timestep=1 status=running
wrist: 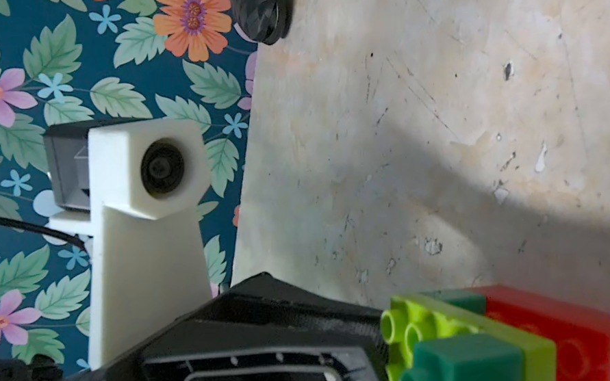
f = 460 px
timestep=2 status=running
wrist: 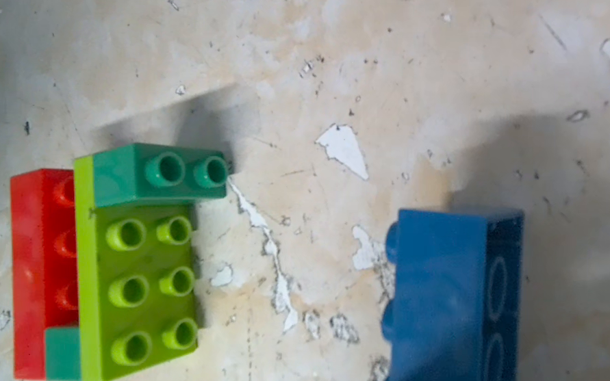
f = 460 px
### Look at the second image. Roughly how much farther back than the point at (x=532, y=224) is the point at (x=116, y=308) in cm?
Around 5.5 cm deeper.

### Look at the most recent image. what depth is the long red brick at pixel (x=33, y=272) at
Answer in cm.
The camera is 17.3 cm from the long red brick at pixel (x=33, y=272).

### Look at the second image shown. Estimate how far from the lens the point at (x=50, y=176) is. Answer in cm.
That's 17.4 cm.

